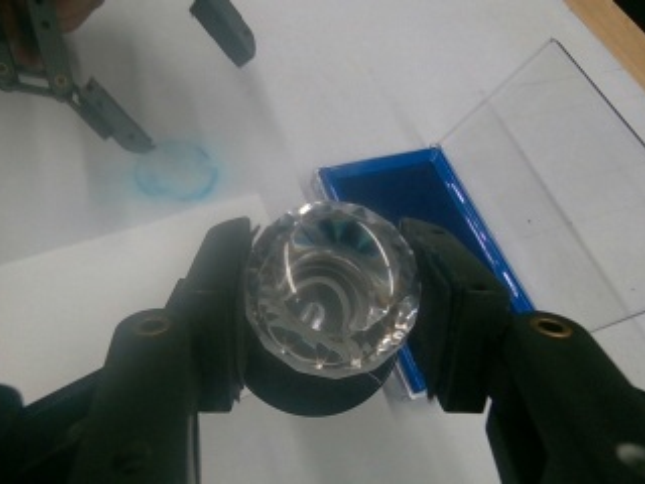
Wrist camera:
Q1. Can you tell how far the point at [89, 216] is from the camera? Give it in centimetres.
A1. 23

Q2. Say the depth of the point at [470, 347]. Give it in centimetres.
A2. 8

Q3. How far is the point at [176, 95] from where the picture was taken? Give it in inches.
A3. 11

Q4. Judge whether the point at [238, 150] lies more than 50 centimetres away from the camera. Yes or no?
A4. No.

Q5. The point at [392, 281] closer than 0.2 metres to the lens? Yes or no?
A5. Yes.

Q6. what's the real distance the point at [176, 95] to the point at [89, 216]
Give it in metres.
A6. 0.10

